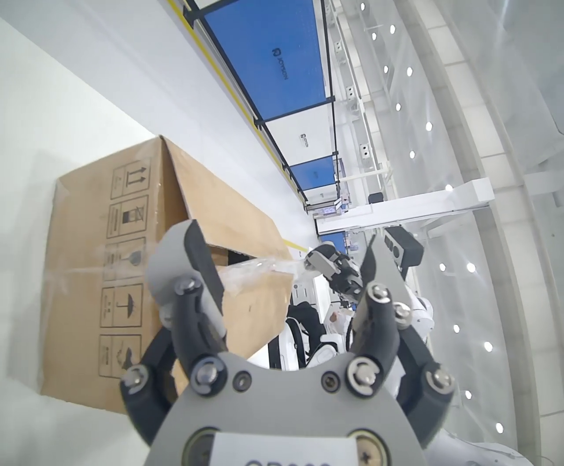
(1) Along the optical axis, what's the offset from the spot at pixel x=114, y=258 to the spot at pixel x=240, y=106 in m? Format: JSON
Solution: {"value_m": 2.3}
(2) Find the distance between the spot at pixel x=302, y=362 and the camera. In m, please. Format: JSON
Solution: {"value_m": 1.9}
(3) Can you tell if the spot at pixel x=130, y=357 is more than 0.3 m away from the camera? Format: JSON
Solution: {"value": false}
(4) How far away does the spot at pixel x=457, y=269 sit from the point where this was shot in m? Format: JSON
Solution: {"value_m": 5.3}
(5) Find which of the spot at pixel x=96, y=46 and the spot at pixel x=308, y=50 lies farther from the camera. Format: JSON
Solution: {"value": "spot at pixel x=308, y=50"}
